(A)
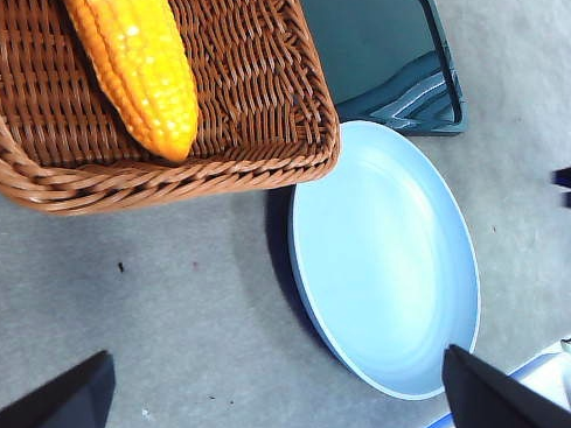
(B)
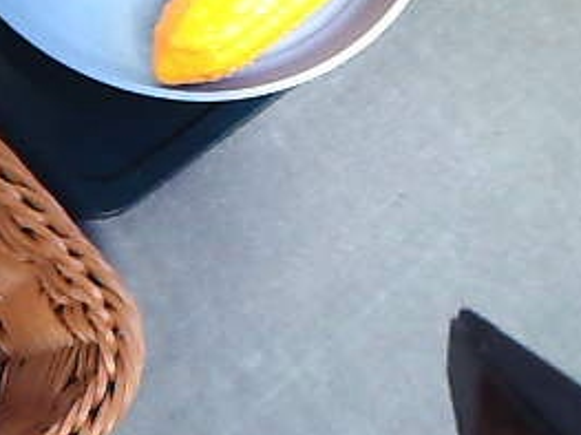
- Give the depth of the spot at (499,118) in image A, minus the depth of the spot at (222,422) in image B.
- 24.9 centimetres
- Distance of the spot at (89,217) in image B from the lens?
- Approximately 36.6 centimetres
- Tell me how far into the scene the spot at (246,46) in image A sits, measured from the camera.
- Approximately 32.8 centimetres
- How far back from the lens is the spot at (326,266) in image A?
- Approximately 36.6 centimetres
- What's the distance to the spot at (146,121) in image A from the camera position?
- Approximately 25.5 centimetres
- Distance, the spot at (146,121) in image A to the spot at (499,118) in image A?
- Approximately 48.2 centimetres
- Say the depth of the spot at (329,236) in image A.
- Approximately 37.7 centimetres
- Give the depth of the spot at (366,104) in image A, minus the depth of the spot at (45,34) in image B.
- 9.1 centimetres
